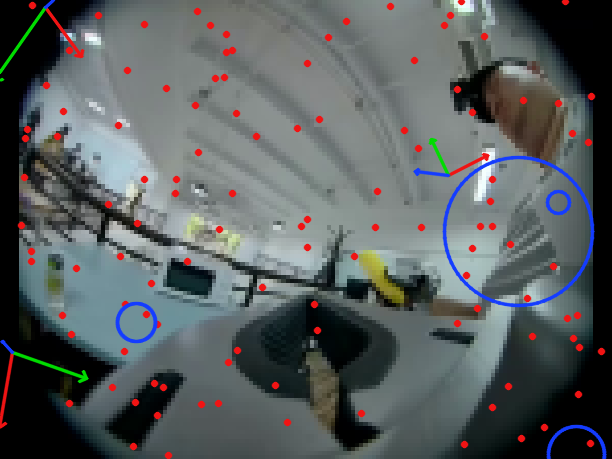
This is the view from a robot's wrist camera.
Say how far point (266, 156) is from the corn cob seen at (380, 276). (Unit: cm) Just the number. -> 425
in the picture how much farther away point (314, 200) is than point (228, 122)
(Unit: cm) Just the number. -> 288
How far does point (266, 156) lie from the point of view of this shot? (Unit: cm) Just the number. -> 364
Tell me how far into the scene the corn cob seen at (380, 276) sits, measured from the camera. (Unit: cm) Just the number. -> 27
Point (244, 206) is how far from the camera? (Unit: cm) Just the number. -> 695
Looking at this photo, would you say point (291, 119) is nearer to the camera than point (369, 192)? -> Yep
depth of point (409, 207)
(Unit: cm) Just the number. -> 336
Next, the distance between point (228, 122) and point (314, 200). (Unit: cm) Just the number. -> 393
